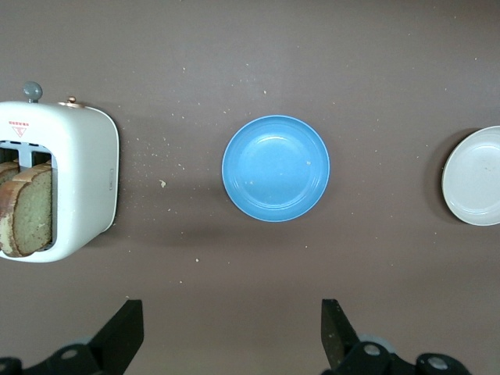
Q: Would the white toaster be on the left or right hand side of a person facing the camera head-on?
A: right
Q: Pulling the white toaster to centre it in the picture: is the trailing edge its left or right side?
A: left
